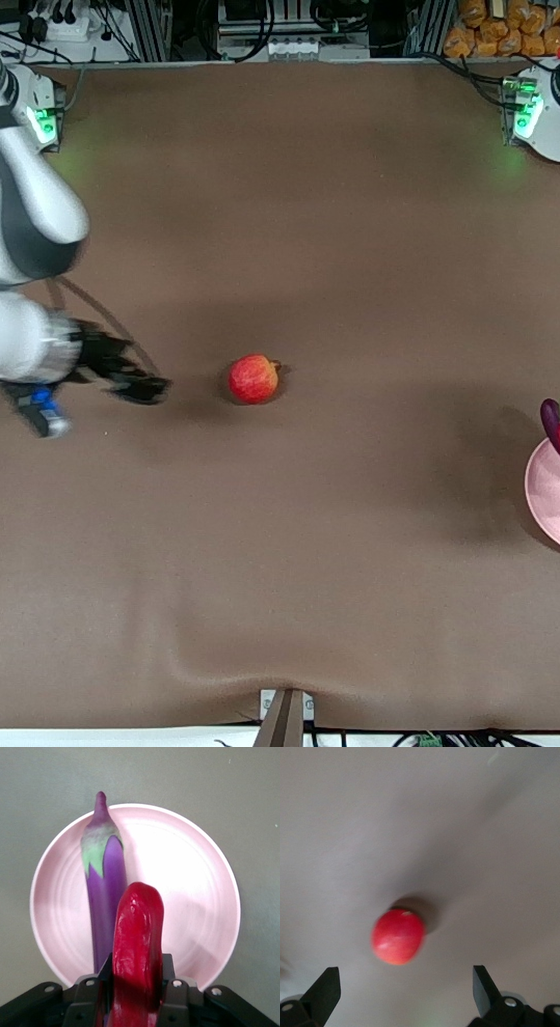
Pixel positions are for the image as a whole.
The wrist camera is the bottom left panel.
[request] Let me know the depth of the purple eggplant at pixel (x=105, y=893). In millimeters, please.
[reply] 184 mm
[request] Let me know the depth of the red chili pepper at pixel (x=135, y=933). In millimeters, please.
[reply] 120 mm
[request] Let me know the depth of the pale pink plate at pixel (x=199, y=893). In millimeters, please.
[reply] 216 mm
[request] Let me know the depth of the point at (x=45, y=829). In millimeters, please.
[reply] 242 mm
